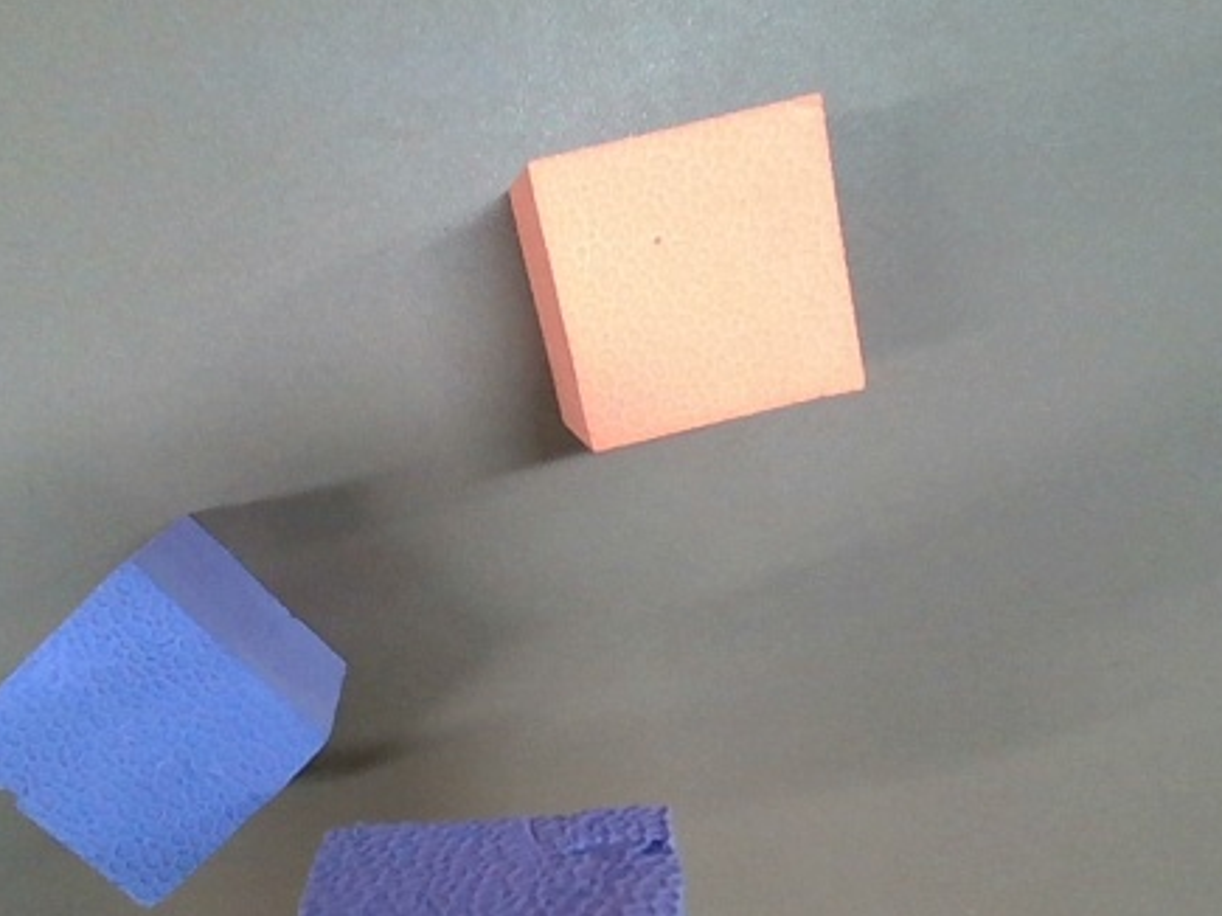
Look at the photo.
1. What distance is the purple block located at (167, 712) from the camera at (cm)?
~24 centimetres
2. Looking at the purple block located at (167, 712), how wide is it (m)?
~0.08 metres
